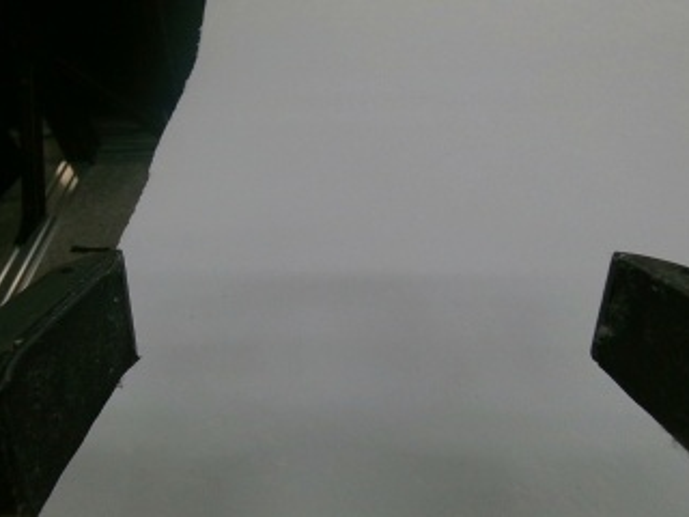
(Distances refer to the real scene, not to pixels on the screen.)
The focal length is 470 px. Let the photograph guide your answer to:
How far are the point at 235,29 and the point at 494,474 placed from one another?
0.321m

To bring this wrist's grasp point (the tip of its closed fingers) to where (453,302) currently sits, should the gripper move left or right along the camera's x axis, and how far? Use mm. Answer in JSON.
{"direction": "right", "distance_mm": 37}

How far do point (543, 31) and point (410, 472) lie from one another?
11.86 inches

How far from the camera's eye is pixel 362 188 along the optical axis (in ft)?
0.700

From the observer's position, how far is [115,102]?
33.14 inches

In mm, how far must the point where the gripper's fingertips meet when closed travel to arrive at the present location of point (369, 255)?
74

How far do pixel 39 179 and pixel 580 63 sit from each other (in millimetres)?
835

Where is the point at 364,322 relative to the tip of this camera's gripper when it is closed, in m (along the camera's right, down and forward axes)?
(0.005, 0.015, 0.052)

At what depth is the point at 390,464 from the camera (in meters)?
0.134

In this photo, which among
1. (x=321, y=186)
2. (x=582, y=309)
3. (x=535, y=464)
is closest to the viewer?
(x=535, y=464)

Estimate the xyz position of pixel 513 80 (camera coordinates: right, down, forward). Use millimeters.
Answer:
(96, -102, 274)

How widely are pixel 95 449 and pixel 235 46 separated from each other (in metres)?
0.267

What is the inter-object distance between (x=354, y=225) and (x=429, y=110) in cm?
9.6

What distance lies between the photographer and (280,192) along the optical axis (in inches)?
8.38

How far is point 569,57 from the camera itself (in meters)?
0.291

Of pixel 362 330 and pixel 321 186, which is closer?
pixel 362 330

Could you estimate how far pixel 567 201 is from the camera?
0.205 metres

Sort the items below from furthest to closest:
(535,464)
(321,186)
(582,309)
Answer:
1. (321,186)
2. (582,309)
3. (535,464)

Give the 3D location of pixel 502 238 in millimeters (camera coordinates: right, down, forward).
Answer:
(63, -8, 192)

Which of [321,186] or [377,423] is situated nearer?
[377,423]

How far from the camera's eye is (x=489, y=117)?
24.9 centimetres

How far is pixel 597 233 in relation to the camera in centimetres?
19.2

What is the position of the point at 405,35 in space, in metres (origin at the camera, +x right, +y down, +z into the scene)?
(0.041, -0.150, 0.317)

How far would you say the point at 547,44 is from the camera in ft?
0.994

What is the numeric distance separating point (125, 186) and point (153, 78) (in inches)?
8.21

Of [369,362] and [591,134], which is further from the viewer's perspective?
[591,134]

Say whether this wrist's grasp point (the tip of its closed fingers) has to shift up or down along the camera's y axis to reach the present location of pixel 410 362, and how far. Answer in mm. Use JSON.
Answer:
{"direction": "down", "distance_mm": 27}
